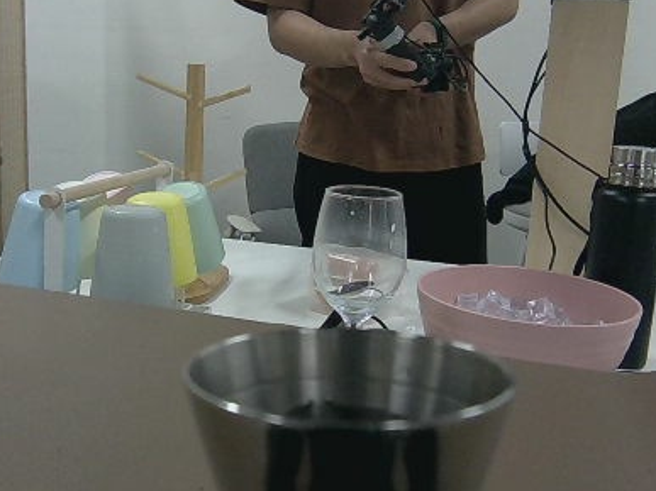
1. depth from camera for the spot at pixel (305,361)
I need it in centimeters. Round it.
17 cm
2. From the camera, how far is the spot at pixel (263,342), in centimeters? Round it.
17 cm
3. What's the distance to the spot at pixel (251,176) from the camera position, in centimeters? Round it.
222 cm
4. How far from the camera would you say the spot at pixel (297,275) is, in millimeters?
1118 mm
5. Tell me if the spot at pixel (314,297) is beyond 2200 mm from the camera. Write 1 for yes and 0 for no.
0
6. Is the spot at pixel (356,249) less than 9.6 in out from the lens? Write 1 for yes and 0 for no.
0
